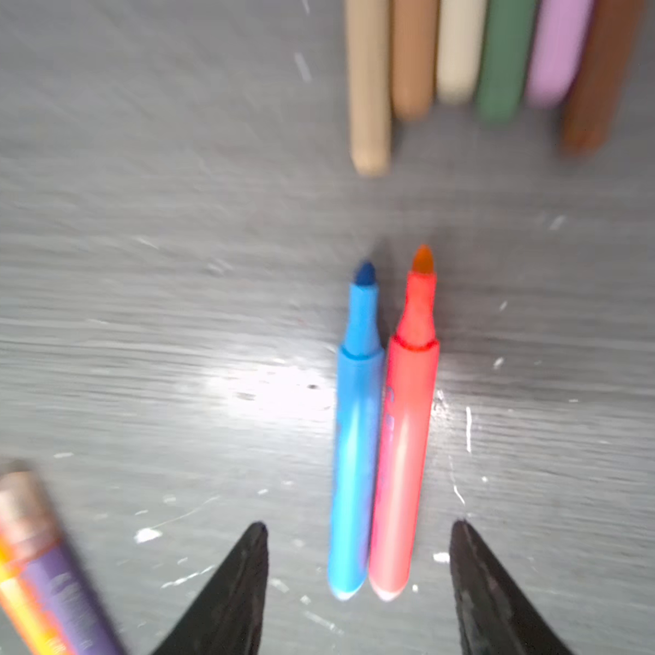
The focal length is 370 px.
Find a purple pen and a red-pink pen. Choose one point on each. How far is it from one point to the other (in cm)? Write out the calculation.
Purple pen: pixel (15, 545), depth: about 16.5 cm
Red-pink pen: pixel (405, 437), depth: about 11.3 cm
Offset in the image plane: about 18.0 cm
Depth offset = 16.5 - 11.3 = 5.2 cm
Distance = sqrt(offset in the image plane^2 + depth offset^2) = sqrt(18.0^2 + 5.2^2) = 18.7 cm
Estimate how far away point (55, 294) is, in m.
0.13
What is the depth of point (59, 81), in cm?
10.7
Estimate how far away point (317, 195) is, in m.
0.11
